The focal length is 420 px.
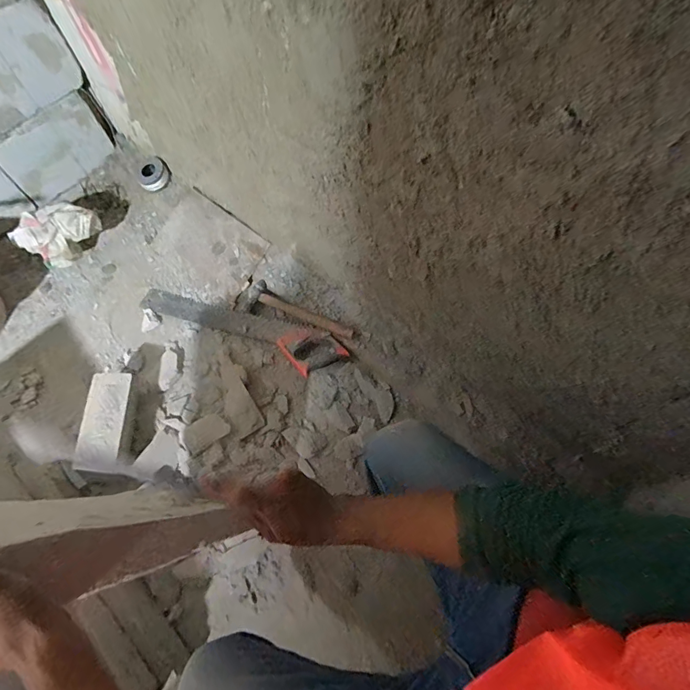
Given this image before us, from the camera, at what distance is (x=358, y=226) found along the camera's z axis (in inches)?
28.77

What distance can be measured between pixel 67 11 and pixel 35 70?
0.613 ft

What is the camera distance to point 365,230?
726 millimetres

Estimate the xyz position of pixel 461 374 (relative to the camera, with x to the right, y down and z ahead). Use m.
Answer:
(0.240, 0.060, 0.858)

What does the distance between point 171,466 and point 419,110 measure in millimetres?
806

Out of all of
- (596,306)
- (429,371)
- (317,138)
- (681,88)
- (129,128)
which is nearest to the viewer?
(681,88)

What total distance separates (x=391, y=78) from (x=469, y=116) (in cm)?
10.2

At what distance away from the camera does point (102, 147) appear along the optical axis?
1.22 metres

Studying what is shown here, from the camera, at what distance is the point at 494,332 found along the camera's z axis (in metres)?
0.70

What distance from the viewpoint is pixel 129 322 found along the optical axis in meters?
1.06

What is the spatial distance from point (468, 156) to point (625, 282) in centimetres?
22.0

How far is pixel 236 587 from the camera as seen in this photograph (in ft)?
2.60

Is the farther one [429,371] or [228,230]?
[228,230]

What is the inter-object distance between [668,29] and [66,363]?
119.3 centimetres

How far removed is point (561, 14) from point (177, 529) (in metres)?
0.68

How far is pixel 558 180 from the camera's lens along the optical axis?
1.364 ft

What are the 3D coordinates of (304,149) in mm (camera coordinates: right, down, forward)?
(-66, -316, 675)

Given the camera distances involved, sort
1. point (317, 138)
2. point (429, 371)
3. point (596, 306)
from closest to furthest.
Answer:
point (596, 306) < point (317, 138) < point (429, 371)

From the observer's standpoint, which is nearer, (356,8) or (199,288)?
(356,8)

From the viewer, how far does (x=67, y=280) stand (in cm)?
111.7

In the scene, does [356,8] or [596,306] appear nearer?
[356,8]

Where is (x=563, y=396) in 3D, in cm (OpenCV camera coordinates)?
(36.1, 8.5, 69.0)

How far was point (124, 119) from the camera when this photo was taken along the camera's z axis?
114.7cm
